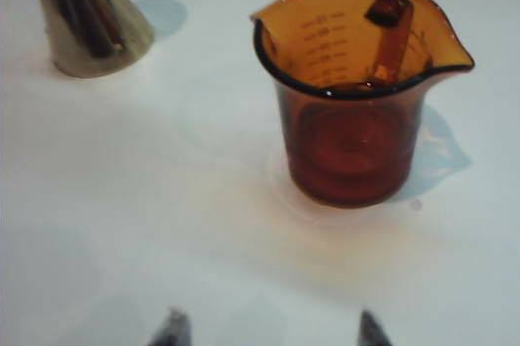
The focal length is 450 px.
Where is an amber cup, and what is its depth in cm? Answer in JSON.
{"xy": [349, 121], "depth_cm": 13.3}
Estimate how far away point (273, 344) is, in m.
0.135
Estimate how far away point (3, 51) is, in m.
0.238
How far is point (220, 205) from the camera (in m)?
0.169
